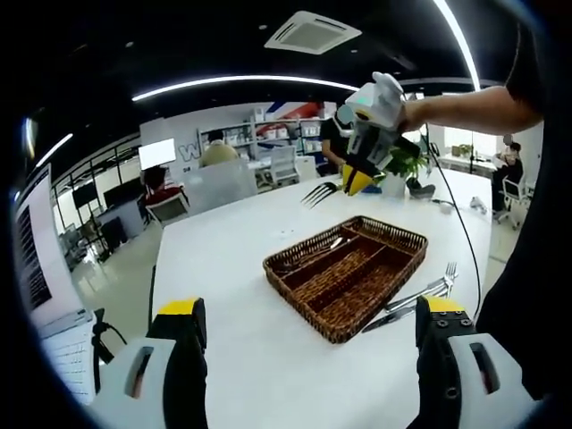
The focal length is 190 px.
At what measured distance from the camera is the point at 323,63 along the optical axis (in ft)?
10.726

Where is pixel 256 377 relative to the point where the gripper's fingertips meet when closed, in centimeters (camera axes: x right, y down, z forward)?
(-6.6, 18.2, 7.6)

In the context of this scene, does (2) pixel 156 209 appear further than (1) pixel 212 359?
Yes

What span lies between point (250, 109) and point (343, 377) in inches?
232.17

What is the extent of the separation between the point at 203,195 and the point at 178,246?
51.4cm

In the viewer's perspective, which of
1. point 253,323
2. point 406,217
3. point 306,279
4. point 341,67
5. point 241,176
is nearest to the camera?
point 253,323

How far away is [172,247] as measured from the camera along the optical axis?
24.54 inches

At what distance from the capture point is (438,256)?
0.407 m

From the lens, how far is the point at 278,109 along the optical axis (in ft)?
16.438

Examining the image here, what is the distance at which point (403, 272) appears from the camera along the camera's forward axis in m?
0.326

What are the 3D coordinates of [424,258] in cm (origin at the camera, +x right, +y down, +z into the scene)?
(31.2, 10.0, 40.9)

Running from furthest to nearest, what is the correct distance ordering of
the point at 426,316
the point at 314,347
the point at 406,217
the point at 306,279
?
the point at 406,217, the point at 306,279, the point at 314,347, the point at 426,316

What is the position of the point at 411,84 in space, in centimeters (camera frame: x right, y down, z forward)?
(305.3, -382.4, 362.2)

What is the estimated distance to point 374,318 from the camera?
11.51 inches

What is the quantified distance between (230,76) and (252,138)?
6.804 ft

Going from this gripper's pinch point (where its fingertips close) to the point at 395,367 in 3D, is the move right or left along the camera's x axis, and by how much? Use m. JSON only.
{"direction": "right", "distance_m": 0.137}

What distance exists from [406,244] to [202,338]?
1.689ft

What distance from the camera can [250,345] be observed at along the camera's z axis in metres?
0.258

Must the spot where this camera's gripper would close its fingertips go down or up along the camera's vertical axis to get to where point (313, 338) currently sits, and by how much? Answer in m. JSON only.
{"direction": "down", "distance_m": 0.147}

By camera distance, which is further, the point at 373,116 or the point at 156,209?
the point at 156,209

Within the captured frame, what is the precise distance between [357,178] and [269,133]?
541.4 centimetres

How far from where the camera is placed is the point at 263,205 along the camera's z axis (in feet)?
3.207

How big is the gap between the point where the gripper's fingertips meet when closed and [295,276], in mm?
278

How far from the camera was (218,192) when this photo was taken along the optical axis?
1104mm

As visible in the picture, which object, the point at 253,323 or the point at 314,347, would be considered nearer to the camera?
the point at 314,347

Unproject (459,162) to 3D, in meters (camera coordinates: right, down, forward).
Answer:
(2.660, -0.985, 2.268)

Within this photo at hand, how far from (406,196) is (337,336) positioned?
2.723 feet
